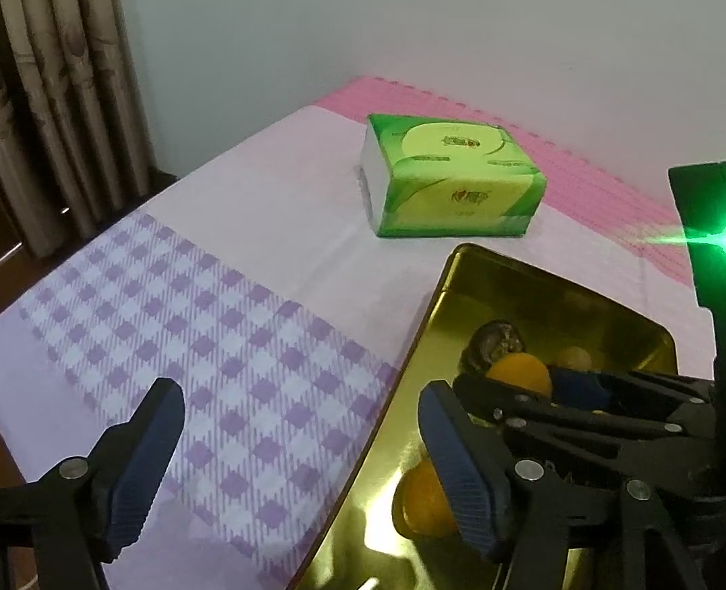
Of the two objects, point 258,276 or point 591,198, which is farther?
point 591,198

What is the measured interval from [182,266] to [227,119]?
60.5 centimetres

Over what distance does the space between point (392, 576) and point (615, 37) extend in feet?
1.738

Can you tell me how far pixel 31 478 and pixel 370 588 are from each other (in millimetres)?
200

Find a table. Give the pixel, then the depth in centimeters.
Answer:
[244,223], 31.5 centimeters

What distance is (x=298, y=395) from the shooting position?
0.230 metres

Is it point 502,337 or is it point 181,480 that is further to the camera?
point 502,337

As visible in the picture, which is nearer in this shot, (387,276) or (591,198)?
(387,276)

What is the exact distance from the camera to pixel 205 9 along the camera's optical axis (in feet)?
1.934

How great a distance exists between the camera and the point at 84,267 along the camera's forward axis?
10.50 inches

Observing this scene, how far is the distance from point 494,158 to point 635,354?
0.184 m

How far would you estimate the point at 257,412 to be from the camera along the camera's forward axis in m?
0.222

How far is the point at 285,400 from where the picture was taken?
22.7cm

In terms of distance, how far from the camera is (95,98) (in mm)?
757

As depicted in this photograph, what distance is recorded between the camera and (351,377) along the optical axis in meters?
0.242

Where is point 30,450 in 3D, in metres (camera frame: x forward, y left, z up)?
(0.177, 0.195, -0.099)

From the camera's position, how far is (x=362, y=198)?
0.348 meters

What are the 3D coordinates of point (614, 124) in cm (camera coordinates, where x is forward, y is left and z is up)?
(40.8, -31.5, 19.7)
